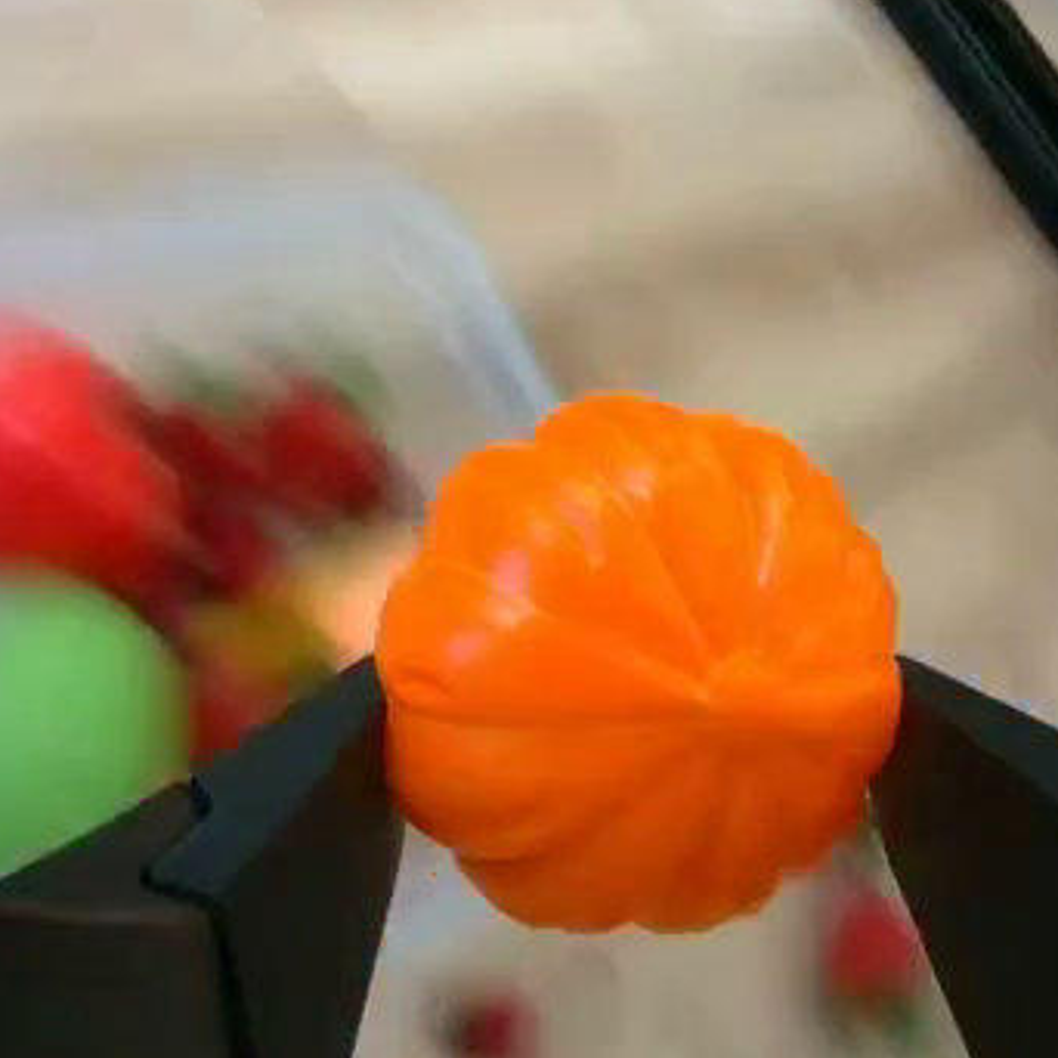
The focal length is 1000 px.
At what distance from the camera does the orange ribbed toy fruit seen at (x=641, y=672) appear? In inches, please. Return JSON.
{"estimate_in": 3.2}
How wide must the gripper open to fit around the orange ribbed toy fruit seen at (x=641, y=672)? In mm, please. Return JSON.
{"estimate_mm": 47}
